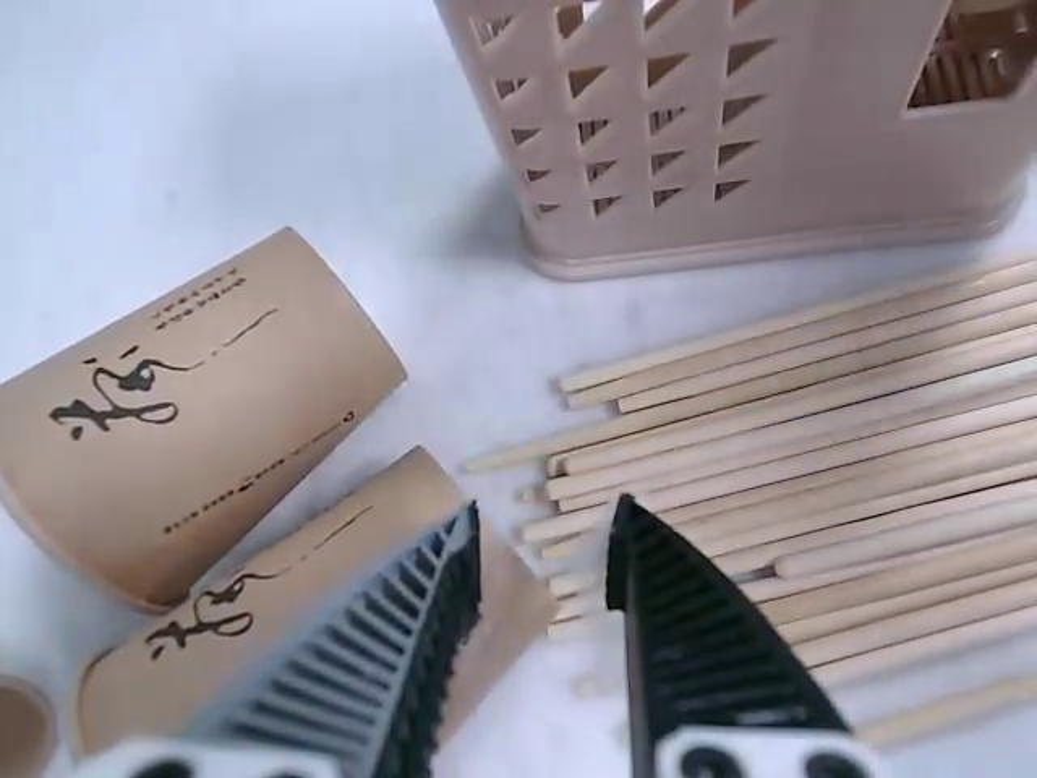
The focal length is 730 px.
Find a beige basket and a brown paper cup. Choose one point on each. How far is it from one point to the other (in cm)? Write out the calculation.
Beige basket: at (674, 133), depth ≈ 16.4 cm
Brown paper cup: at (159, 436), depth ≈ 16.5 cm
Offset across the image ≈ 13.4 cm
Depth offset = 16.5 - 16.4 = 0.1 cm
Total distance = √(offset across the image² + depth offset²) = √(13.4² + 0.1²) = 13.4 cm
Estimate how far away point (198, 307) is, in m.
0.175
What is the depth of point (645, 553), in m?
0.114
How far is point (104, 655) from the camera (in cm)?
15.5
